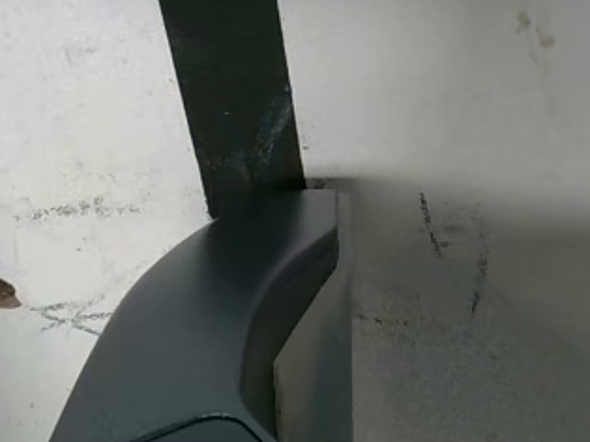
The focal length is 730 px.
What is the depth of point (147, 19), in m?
0.119
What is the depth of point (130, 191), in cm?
13.8
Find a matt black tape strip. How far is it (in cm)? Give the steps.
Location: (223, 38)
Edges: (170, 47), (281, 30)
Size in pixels = √((281 − 170)² + (47 − 30)²) = 112 px
Physical size ≈ 1.9 cm
Depth = focal length × physical size ÷ size in pixels = 730 × 1.9 ÷ 112 = 12.4 cm
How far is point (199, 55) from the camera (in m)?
0.121
